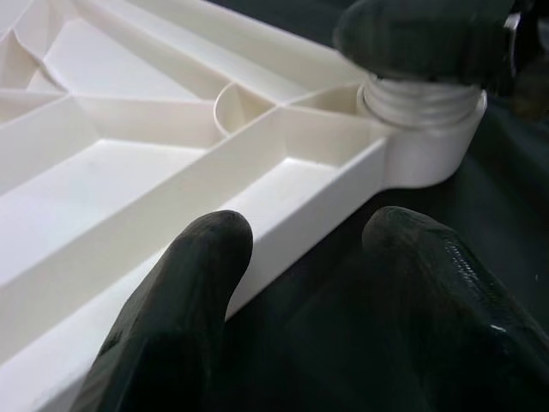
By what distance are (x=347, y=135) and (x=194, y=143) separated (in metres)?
0.077

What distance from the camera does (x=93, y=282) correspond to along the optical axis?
0.406 ft

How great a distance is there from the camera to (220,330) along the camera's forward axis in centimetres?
7.8

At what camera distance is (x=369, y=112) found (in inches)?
5.49

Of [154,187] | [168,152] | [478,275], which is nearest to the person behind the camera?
[478,275]

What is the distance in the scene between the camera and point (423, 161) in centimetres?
14.0

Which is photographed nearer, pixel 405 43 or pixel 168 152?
pixel 405 43

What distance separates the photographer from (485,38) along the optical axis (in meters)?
0.088

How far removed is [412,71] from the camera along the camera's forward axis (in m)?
0.102

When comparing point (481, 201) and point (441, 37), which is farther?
point (481, 201)

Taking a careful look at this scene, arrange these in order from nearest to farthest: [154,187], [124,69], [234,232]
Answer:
1. [234,232]
2. [154,187]
3. [124,69]

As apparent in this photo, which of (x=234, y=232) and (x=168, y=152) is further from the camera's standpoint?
(x=168, y=152)

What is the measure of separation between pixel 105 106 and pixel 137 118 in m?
0.016

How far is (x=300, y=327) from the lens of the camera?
0.409ft

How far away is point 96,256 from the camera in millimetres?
119

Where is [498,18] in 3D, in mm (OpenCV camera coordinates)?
(54, -45, 85)

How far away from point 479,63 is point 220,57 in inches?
7.02

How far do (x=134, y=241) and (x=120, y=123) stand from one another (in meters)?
0.079

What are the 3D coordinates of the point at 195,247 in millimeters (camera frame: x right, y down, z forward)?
(-17, 9, 71)

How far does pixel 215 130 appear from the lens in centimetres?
16.5

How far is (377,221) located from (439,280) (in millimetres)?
32

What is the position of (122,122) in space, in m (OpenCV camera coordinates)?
(-0.078, -0.041, 0.176)

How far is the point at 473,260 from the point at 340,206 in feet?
0.233
